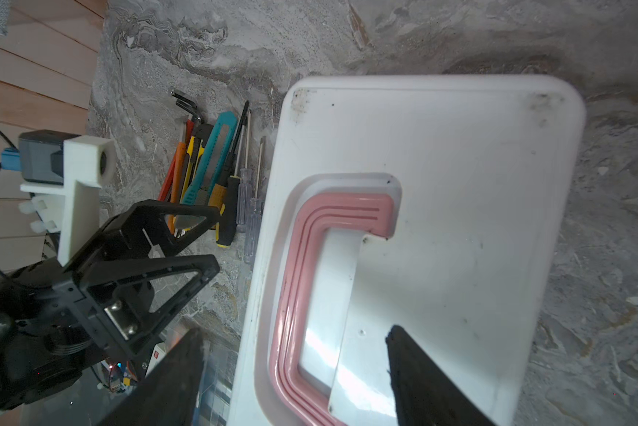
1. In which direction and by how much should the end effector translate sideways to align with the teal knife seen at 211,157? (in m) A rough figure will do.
left 0.10 m
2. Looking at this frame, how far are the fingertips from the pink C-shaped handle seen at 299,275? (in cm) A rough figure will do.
5 cm
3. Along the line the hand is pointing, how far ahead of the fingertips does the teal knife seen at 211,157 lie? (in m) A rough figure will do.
0.25 m
